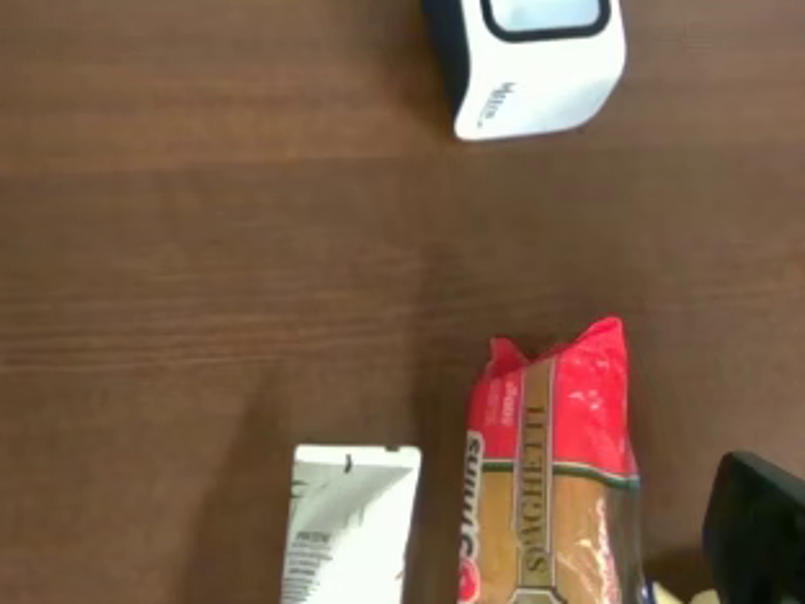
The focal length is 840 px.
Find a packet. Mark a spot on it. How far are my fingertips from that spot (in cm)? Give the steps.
Where the fingertips would meet: pixel (296, 508), depth ≈ 9.5 cm
Packet: pixel (548, 522), depth ≈ 34.7 cm
Ahead = object depth − fingertip depth = 34.7 − 9.5 = 25.2 cm
Right of the fingertips ≈ 10.2 cm
Down from the fingertips ≈ 9.5 cm
Distance = √(ahead² + right² + down²) = √(25.2² + 10.2² + 9.5²) = 28.8 cm
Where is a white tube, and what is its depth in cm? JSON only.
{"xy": [354, 481], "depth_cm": 34.5}
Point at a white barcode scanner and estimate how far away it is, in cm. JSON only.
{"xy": [519, 1], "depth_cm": 44.2}
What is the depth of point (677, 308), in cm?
46.3
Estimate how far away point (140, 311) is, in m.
0.41
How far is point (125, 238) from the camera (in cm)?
42.8
